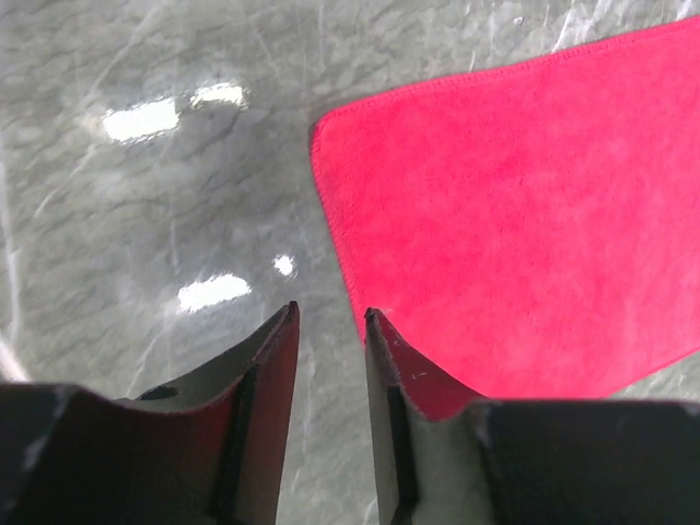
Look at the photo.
**Right or left: which way to slide the gripper toward the red towel near <511, 207>?**
Right

**Compute the distance along the gripper's forward axis from the finger tips to the red towel near <511, 207>. No need to be exact. Write numbers in words.**
One hundred thirty millimetres

